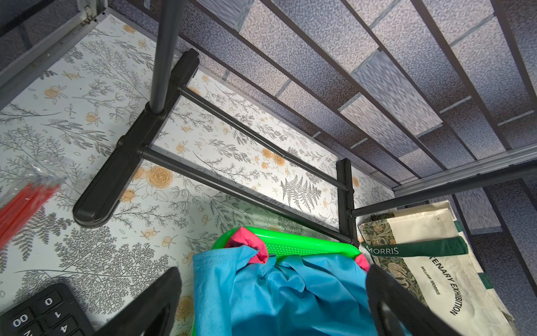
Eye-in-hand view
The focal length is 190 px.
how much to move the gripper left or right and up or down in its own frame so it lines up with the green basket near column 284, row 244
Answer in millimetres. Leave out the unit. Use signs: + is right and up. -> [24, -185]
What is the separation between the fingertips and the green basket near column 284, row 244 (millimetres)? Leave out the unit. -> 263
